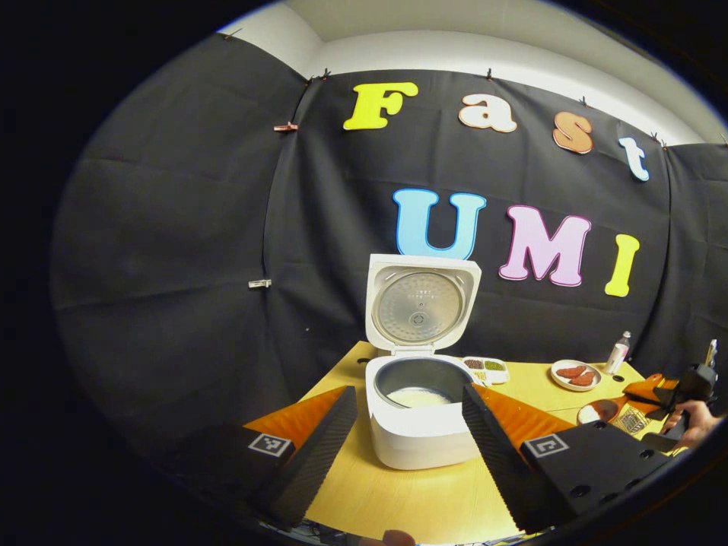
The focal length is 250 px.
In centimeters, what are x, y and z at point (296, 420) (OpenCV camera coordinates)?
(-3.8, 8.2, 9.7)

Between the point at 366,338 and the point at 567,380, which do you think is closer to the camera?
the point at 567,380

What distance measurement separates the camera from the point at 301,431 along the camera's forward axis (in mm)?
86

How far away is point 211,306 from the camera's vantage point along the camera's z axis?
71.6cm

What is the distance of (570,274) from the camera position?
66.3 centimetres

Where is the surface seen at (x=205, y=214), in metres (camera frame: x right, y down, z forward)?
(-0.528, -0.212, 0.654)

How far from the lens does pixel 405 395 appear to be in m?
0.499

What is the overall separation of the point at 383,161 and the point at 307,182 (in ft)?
1.015

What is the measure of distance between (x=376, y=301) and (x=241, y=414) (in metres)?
0.879

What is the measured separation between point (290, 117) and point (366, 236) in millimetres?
734

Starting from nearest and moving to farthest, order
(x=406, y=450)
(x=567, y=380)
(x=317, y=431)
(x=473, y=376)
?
(x=317, y=431)
(x=406, y=450)
(x=473, y=376)
(x=567, y=380)

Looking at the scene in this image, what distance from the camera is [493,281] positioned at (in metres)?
0.770

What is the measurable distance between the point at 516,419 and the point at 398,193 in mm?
848

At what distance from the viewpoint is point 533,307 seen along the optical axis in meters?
0.731

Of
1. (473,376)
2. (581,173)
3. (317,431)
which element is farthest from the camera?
(581,173)

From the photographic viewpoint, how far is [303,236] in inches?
36.95

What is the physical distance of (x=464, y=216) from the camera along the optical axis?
0.769 m

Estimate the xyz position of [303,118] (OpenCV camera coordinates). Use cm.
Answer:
(-31.1, -77.7, 86.0)

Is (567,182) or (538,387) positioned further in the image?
(567,182)

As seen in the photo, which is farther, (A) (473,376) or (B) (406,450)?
(A) (473,376)

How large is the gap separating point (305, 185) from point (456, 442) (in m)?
1.010

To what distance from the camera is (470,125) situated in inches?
27.19

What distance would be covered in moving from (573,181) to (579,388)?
0.852 metres
